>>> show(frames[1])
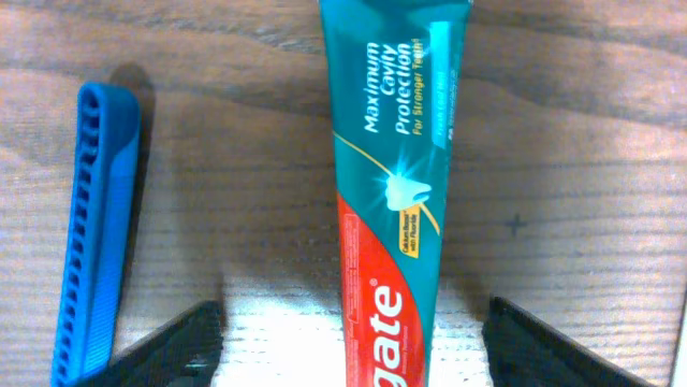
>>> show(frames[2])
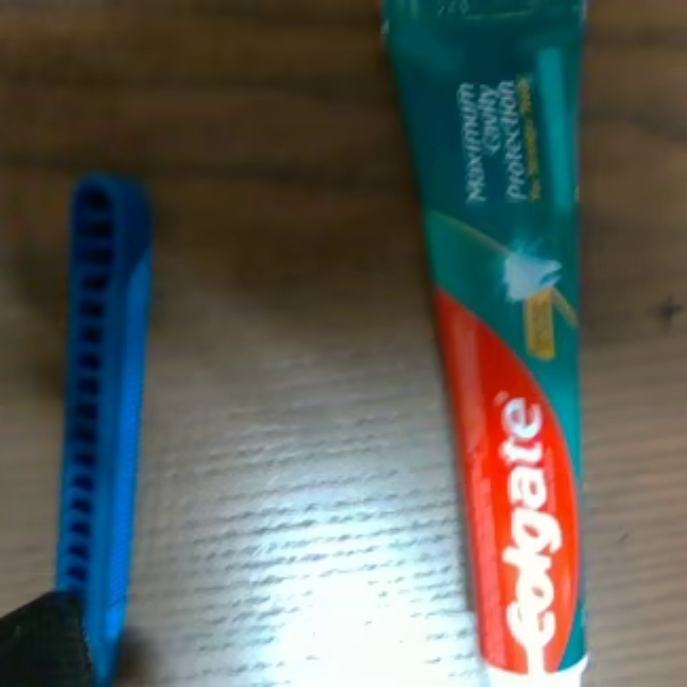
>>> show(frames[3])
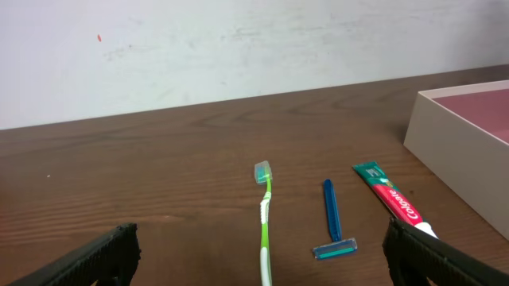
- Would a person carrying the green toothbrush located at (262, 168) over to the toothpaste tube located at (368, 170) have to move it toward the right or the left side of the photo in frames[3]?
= right
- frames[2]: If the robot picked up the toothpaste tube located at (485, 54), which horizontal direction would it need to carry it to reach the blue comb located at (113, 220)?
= left
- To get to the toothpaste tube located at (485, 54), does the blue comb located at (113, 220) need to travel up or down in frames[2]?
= up
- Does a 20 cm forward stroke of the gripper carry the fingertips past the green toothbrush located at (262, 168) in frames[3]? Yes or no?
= No
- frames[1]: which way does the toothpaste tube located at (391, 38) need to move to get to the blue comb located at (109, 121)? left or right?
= left
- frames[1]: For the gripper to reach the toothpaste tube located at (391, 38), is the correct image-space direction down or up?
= up
